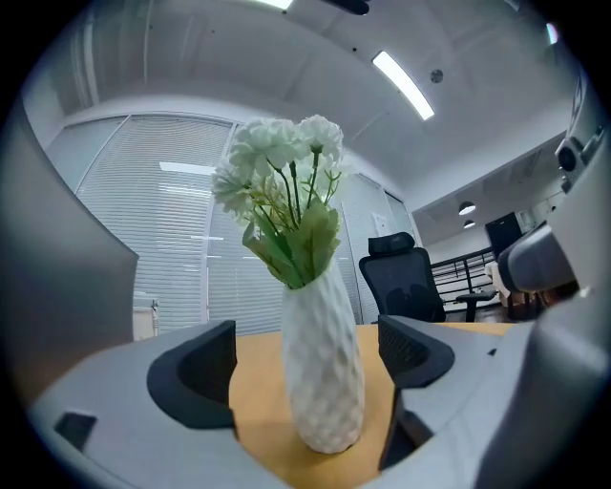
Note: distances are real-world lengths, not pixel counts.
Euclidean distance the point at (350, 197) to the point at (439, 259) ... 13.8ft
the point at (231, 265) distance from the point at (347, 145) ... 7.7ft
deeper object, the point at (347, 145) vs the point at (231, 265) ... the point at (347, 145)
